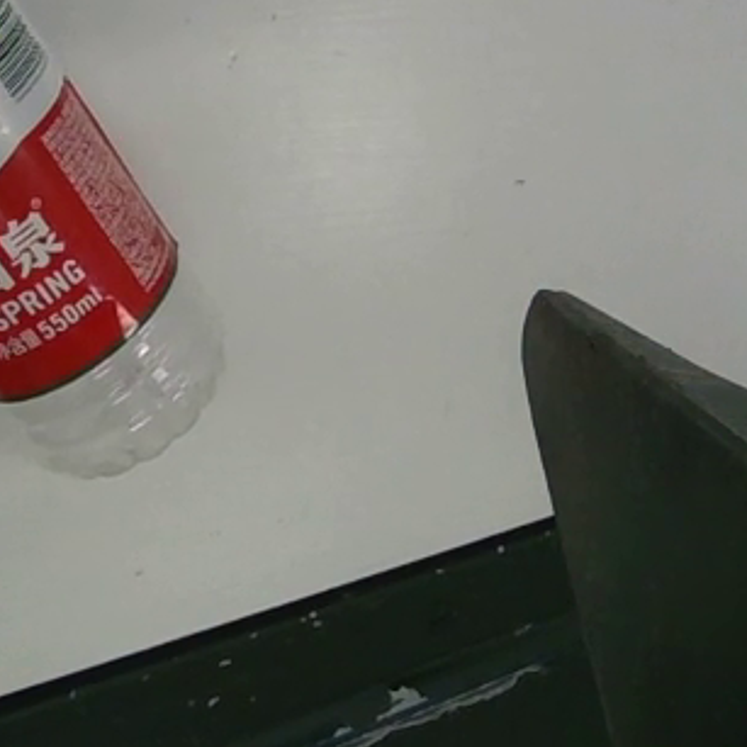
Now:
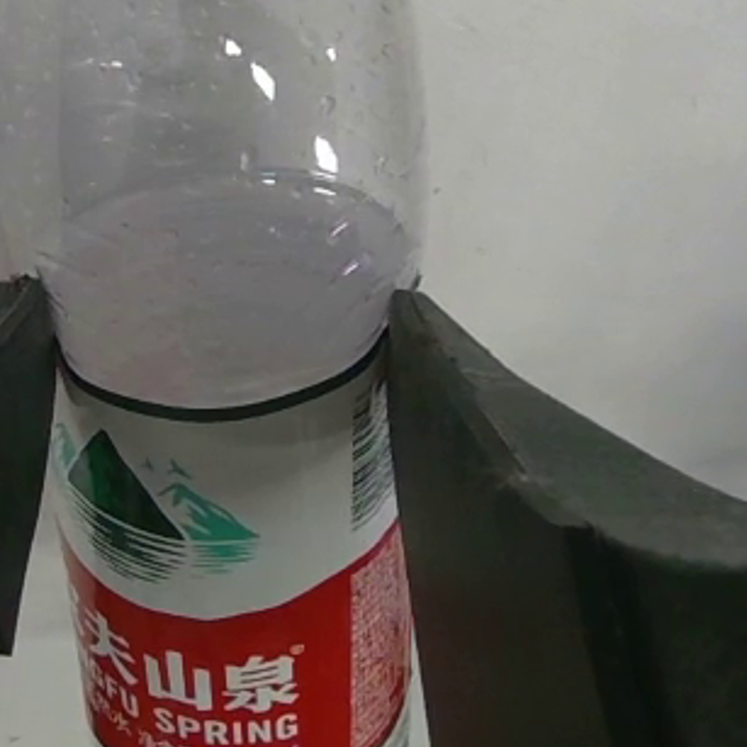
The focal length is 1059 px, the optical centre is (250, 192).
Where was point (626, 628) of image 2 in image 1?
on the gripper
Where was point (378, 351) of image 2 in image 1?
on the gripper
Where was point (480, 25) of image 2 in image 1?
out of view
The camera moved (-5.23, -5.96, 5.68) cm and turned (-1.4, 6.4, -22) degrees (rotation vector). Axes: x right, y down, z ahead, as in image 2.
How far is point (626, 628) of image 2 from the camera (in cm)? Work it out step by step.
Match in image 1: it moves with the camera, so can't triangulate
Estimated depth ≈ 4.9 cm
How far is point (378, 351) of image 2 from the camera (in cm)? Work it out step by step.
Match in image 1: it moves with the camera, so can't triangulate
Estimated depth ≈ 13.9 cm
